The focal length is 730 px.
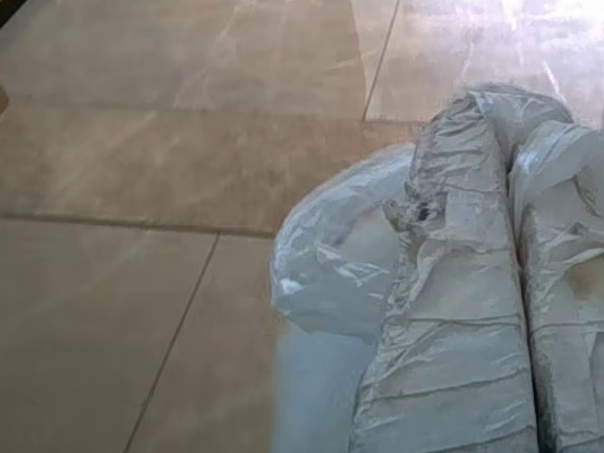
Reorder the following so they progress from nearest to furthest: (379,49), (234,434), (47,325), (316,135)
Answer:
(234,434)
(47,325)
(316,135)
(379,49)

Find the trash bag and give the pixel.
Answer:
[340,253]

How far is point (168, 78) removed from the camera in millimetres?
1348

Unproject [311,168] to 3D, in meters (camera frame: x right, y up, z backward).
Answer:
(0.016, 0.090, -1.142)

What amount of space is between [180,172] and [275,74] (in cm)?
26.5

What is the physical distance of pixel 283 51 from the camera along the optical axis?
1352mm

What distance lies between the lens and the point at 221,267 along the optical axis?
1.04 metres

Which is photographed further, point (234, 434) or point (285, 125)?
point (285, 125)

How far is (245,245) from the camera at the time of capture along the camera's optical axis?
106.0cm

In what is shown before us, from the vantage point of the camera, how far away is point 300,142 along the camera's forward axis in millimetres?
1182

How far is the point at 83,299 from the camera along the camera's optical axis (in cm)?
104.9

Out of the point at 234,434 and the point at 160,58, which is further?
the point at 160,58

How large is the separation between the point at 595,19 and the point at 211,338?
89.2cm

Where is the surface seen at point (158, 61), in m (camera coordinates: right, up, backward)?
(-0.257, 0.303, -1.391)

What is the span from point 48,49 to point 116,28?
12.7cm

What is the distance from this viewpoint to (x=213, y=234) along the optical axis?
3.555ft

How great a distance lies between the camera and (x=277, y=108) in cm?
124.9

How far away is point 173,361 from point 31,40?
83.5 centimetres
